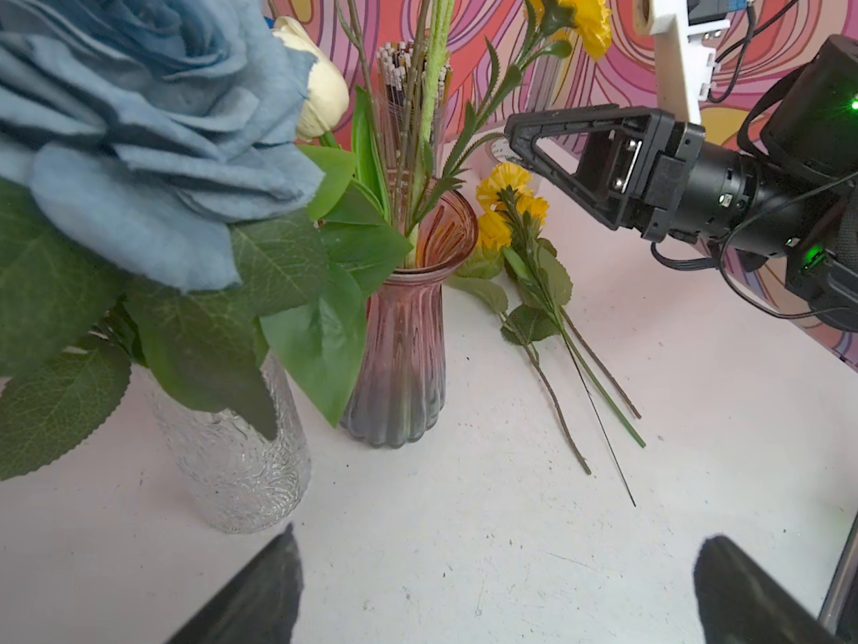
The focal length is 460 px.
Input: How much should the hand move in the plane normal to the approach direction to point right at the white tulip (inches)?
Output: left by 2.7 / up by 2.9
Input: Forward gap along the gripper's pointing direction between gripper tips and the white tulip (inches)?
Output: 5.6
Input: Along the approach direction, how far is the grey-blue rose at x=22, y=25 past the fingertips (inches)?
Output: 1.4
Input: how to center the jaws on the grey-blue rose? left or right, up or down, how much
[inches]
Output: left by 3.5 / up by 3.6
